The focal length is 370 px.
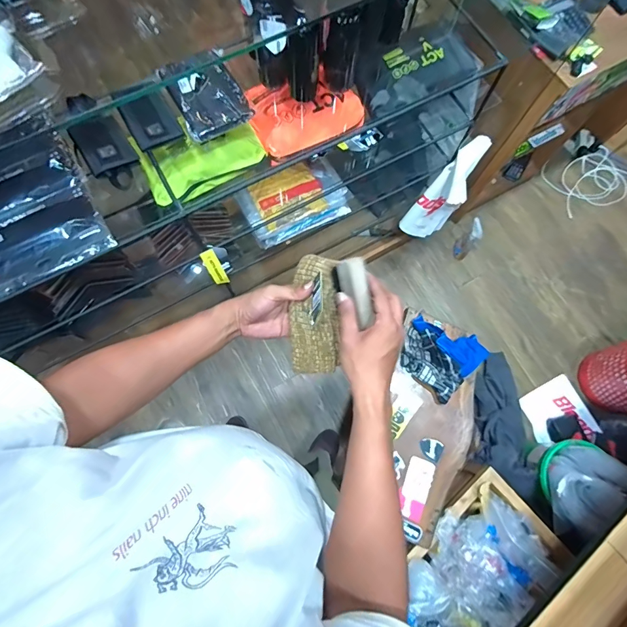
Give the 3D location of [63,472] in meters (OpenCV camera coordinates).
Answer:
(-0.206, 0.131, 0.305)

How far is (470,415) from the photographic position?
104.1cm

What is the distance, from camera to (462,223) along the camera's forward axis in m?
1.700

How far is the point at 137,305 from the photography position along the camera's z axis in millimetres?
1033

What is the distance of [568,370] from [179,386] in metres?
1.594

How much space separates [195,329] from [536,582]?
3.761ft

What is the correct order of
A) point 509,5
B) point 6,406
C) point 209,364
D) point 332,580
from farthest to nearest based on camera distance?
point 209,364 → point 509,5 → point 332,580 → point 6,406

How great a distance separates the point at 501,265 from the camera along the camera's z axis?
168.4 cm

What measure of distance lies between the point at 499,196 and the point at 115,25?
191.6 cm

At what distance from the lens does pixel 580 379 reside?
5.012ft

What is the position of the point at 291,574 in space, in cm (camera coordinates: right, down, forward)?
(-1.8, 21.8, 30.9)

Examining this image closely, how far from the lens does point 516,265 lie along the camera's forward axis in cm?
167.9

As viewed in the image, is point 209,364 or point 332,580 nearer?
point 332,580

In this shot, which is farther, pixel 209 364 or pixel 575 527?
pixel 209 364

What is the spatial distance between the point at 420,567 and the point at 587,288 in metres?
1.377

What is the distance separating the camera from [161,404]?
4.595ft

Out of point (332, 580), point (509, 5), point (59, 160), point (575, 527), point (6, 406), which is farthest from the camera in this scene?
point (575, 527)

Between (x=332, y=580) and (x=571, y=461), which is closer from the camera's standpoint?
(x=332, y=580)

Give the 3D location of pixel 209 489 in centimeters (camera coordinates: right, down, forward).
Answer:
(-10.2, 17.2, 36.2)

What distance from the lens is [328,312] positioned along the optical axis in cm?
51.9

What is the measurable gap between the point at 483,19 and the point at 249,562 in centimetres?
147.0

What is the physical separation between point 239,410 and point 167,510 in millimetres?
1202

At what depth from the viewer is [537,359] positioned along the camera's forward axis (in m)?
1.550
